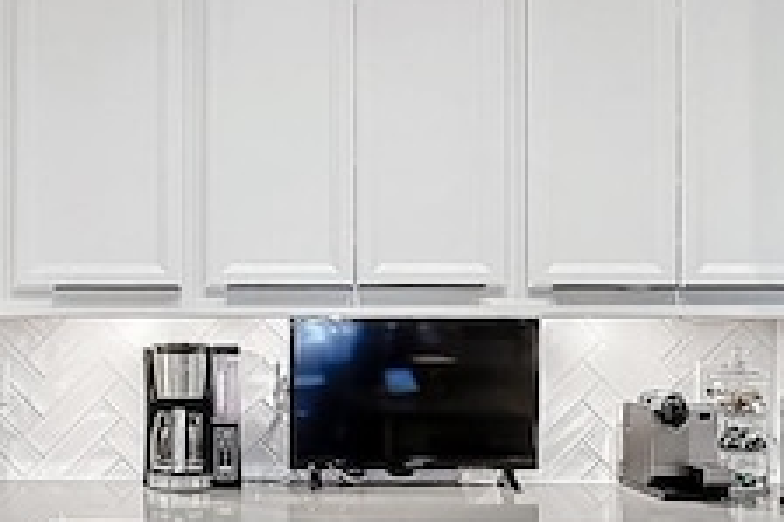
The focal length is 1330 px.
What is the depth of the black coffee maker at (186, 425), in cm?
342.8
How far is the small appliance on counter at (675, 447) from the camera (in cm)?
334.0
